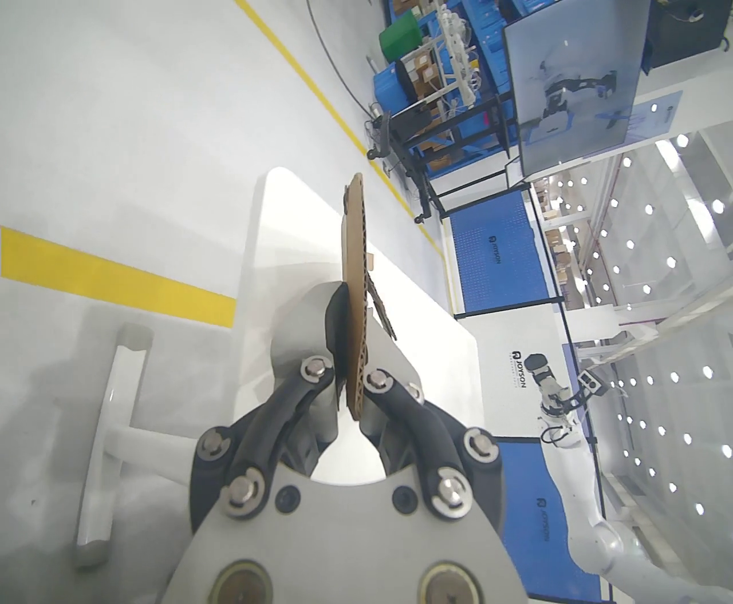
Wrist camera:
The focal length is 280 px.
**Estimate the distance between the camera and the point at x=494, y=337. I need it in feet.**
10.4 ft.

**Using depth, how far is the point at x=516, y=226 from the point at x=343, y=26 (feet)?**
9.2 ft.

**When you look at this picture and think about how far things are from the camera, which would you say is nearer, the point at x=331, y=480 or the point at x=125, y=369?**
The point at x=331, y=480.

**What's the z-distance of the point at x=307, y=128 from the camera (feet)?**
4.8 ft.

